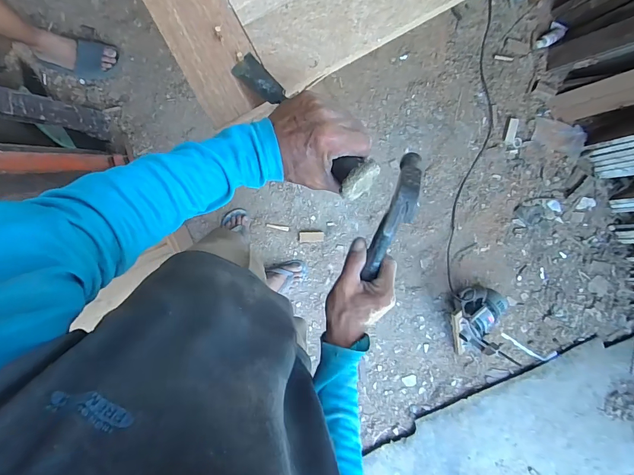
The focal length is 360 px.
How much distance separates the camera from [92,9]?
1.192 meters

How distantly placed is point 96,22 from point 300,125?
1.292 m

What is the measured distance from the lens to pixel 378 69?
1366 mm

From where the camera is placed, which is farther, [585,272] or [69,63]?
[585,272]

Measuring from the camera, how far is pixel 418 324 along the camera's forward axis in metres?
1.489

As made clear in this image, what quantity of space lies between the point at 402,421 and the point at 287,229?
0.946 meters

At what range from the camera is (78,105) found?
3.859 feet

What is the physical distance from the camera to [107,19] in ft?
3.927

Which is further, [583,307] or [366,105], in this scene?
[583,307]

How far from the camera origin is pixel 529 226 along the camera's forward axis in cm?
154.3

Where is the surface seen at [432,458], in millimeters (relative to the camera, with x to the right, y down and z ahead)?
(484, 939, 1542)

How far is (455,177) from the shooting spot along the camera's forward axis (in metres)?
1.458

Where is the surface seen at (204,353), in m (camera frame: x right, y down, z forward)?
(-0.095, 0.097, 0.294)

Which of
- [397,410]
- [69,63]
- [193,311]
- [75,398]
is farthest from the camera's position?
[397,410]

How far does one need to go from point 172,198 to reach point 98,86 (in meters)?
1.192

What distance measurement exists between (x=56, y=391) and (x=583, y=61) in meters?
1.761

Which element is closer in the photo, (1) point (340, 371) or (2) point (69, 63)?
(1) point (340, 371)

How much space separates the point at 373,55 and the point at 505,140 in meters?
0.626

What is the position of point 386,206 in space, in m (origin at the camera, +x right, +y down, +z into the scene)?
(0.267, -0.119, 1.403)

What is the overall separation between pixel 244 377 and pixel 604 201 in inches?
69.80

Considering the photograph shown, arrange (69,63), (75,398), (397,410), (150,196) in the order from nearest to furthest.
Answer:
1. (75,398)
2. (150,196)
3. (69,63)
4. (397,410)

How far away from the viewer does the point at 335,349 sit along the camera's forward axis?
456mm

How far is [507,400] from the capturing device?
1.583 meters
